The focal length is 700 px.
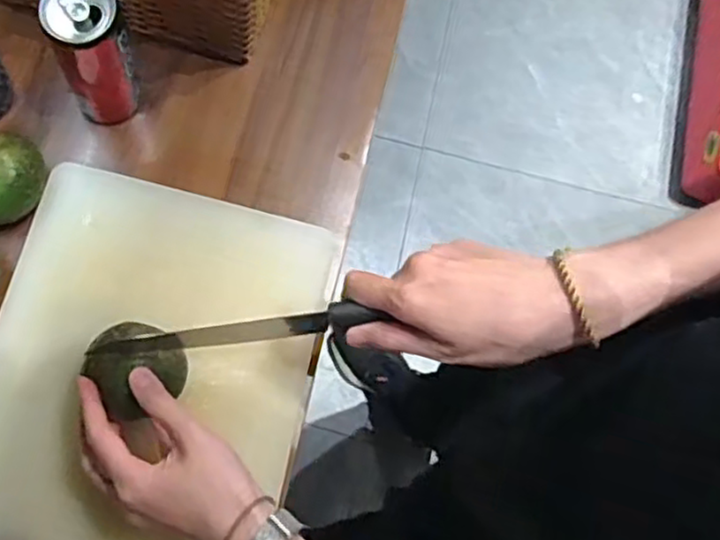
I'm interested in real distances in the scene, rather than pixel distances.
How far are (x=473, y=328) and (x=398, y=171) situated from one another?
1.105m

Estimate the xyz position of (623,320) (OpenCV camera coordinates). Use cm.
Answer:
(13.1, 2.3, 40.0)

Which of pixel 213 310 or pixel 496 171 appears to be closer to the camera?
pixel 213 310

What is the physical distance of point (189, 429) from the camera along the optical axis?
444 mm

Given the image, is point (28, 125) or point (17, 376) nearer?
point (17, 376)

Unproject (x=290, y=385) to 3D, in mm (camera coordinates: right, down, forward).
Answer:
(-57, 89, 570)

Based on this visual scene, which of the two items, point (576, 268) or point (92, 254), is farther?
point (92, 254)

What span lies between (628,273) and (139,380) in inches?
11.83

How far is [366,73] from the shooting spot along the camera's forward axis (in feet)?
2.127

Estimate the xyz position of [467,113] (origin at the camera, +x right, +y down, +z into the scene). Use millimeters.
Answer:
(228, -343, 1569)

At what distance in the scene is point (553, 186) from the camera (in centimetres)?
157.1

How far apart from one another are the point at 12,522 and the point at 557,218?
127.4 cm

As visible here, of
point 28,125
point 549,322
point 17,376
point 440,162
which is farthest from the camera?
point 440,162

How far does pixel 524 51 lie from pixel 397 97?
333mm

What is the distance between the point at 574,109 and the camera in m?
1.647

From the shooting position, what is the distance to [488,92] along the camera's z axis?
1597 mm

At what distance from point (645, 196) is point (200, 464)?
137.2 centimetres

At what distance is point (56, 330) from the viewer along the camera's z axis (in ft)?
1.775

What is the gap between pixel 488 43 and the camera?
1622 millimetres

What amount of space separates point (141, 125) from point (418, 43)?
1.091 metres

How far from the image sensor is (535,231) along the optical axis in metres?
1.545

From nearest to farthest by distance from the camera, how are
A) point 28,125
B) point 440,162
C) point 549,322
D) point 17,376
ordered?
point 549,322, point 17,376, point 28,125, point 440,162

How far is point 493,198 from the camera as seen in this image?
1543 millimetres
